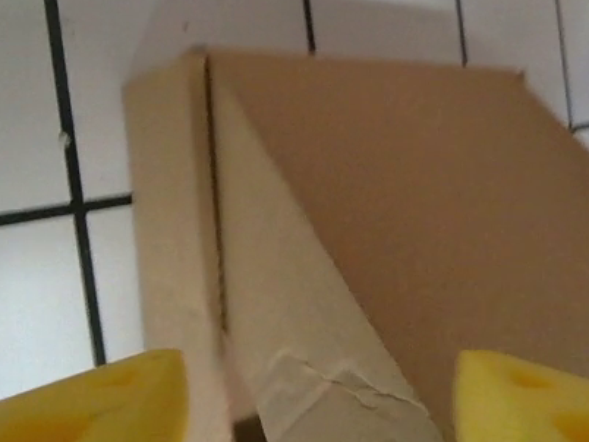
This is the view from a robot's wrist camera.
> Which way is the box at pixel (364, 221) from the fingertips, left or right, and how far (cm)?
Right 1.1cm.
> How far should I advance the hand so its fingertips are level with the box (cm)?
4.7cm.
